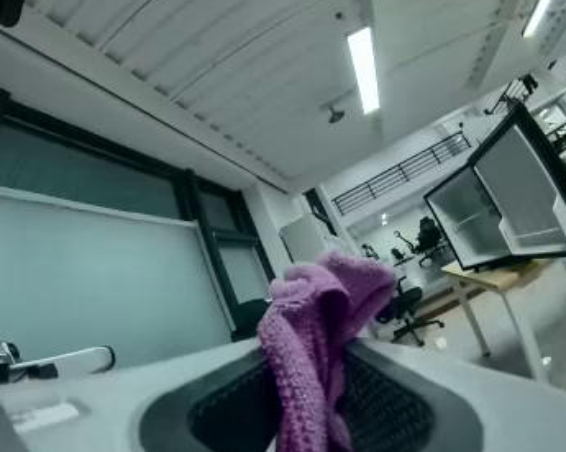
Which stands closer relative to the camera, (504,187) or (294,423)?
(294,423)

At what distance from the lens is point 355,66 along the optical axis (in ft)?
5.767

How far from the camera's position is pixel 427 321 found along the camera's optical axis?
2538 millimetres

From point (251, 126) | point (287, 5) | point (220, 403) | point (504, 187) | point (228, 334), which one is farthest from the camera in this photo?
point (251, 126)

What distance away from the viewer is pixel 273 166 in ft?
11.777

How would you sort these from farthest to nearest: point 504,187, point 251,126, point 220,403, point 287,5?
1. point 251,126
2. point 287,5
3. point 504,187
4. point 220,403

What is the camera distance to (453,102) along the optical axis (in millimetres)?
3237

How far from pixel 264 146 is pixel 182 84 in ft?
4.549

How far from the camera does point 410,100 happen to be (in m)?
3.143

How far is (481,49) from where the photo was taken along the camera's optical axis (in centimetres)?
232.6

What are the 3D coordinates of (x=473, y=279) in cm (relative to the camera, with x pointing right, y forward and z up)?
(88.4, 95.3, -26.3)

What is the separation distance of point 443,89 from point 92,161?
446.5 centimetres

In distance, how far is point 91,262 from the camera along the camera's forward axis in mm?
1272

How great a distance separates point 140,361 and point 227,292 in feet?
2.966

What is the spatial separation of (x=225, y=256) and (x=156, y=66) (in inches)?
68.10

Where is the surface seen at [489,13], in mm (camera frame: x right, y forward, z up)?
(2346, 1731, 2534)

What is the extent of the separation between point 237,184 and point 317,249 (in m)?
1.273

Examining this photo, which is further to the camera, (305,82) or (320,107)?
(320,107)

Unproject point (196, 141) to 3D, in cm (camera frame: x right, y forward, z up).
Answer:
(-80.9, 218.3, 76.3)

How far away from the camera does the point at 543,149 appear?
397 millimetres

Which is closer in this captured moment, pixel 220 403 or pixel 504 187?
pixel 220 403

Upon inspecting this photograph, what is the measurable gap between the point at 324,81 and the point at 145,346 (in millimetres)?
2705

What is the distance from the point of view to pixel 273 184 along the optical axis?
3.657m
